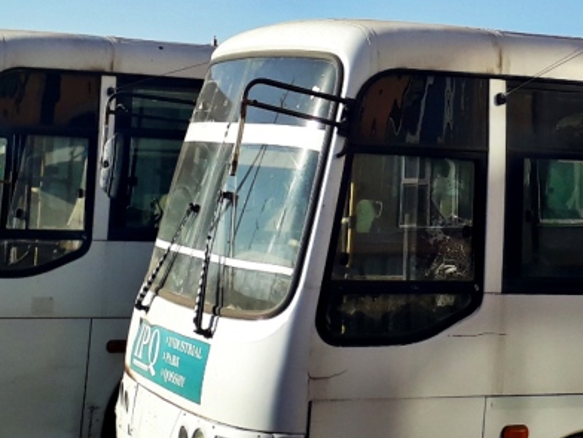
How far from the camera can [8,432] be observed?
379 inches

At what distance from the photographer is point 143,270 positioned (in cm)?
978

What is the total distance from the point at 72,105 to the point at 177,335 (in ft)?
10.3

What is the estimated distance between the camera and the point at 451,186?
6.78 meters

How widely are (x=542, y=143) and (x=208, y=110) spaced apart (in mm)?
1923

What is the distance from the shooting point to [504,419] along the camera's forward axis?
680 cm

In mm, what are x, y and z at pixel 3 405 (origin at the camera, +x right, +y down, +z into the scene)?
(-1762, 1151, 9594)

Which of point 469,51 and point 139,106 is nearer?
point 469,51

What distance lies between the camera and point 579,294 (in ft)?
22.8

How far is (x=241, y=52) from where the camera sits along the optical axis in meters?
7.70

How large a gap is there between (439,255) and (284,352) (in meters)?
0.87

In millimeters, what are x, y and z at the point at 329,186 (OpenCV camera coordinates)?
(173, -144, 6554)

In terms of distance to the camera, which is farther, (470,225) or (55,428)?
(55,428)

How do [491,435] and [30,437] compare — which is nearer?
[491,435]

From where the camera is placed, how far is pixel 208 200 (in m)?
7.40

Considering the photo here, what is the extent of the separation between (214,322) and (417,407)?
40.2 inches

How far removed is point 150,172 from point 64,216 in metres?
0.63

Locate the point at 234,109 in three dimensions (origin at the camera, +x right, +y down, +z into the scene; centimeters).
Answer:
(-29, -57, 755)

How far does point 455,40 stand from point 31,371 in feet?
13.4

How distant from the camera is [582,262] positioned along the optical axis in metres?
6.97

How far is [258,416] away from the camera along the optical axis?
6485 millimetres
